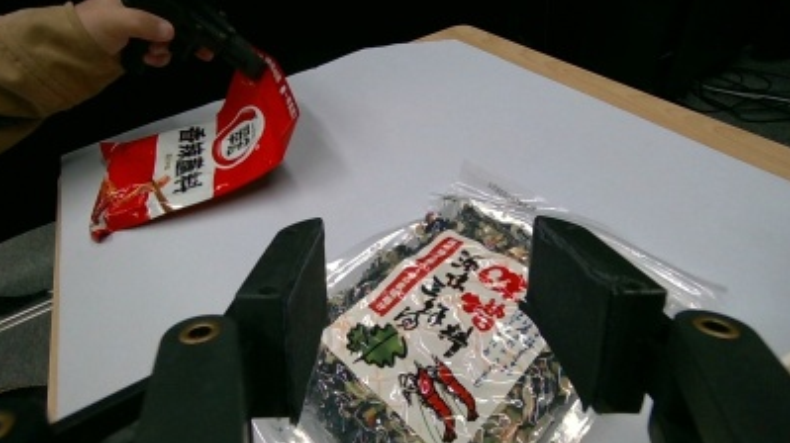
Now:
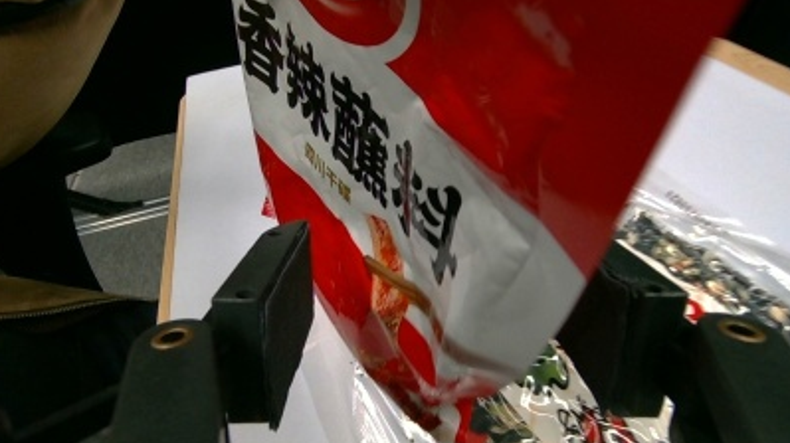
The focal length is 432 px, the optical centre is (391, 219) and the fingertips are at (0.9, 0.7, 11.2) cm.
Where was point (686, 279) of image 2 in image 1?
[498, 251]
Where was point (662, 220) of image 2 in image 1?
[482, 207]
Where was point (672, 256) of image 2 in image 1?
[488, 234]
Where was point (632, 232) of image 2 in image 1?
[460, 221]
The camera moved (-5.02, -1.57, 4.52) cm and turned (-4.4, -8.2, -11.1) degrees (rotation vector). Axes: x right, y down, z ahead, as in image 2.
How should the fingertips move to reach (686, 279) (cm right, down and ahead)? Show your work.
Match in image 1: (498, 251)
Lens distortion: small
Corrected for the turn = (498, 251) rotated by (4.4, 8.2, 11.1) degrees = (560, 246)
Parallax in x = 560 - 686 = -126 px
Pixels from centre = 560 - 391 = 169 px
Depth = (focal length · move right - pixels from centre · move ahead) / parallax = (432 · (-5.02) - 169 · 4.52) / (-126) = (-2168.64 - 763.88) / (-126) = -2932.52 / (-126) = 23.3 cm
Right of the camera ≈ 16.1 cm
Down from the camera ≈ 3.3 cm
Offset = (right, down, depth) - fingertips = (16.1, 3.3, 23.3) - (0.9, 0.7, 11.2) = (15.2, 2.6, 12.1) cm
Is that point where the fingertips would close? no
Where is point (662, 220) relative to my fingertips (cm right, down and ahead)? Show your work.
Match in image 1: (482, 207)
Lens distortion: small
Corrected for the turn = (482, 207) rotated by (4.4, 8.2, 11.1) degrees = (553, 197)
Parallax in x = 553 - 662 = -109 px
Pixels from centre = 553 - 391 = 162 px
Depth = (focal length · move right - pixels from centre · move ahead) / parallax = (432 · (-5.02) - 162 · 4.52) / (-109) = (-2168.64 - 732.24) / (-109) = -2900.88 / (-109) = 26.6 cm
Right of the camera = (x - centre x) · depth / focal length = (662 - 391) · 26.6 / 432 = 16.7 cm
Down from the camera = (y - centre y) · depth / focal length = (220 - 219) · 26.6 / 432 = 0.1 cm
Offset = (right, down, depth) - fingertips = (16.7, 0.1, 26.6) - (0.9, 0.7, 11.2) = (15.8, -0.6, 15.4) cm
Is that point where the fingertips would close? no
